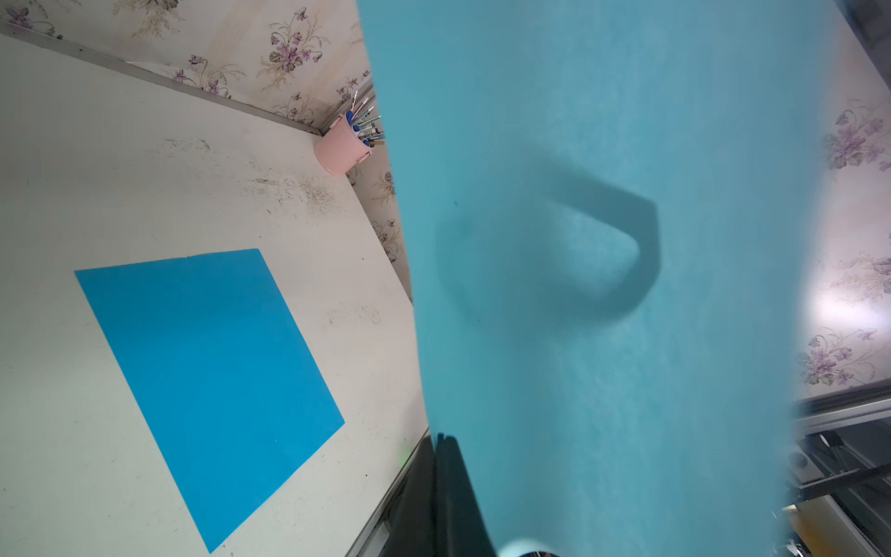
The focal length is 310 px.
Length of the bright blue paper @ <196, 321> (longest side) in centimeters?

29.8 centimeters.

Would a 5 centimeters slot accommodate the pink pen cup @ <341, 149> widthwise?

No.

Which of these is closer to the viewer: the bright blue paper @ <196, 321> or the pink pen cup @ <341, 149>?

The bright blue paper.

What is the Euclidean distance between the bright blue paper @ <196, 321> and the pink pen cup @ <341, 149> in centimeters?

49.4 centimeters.

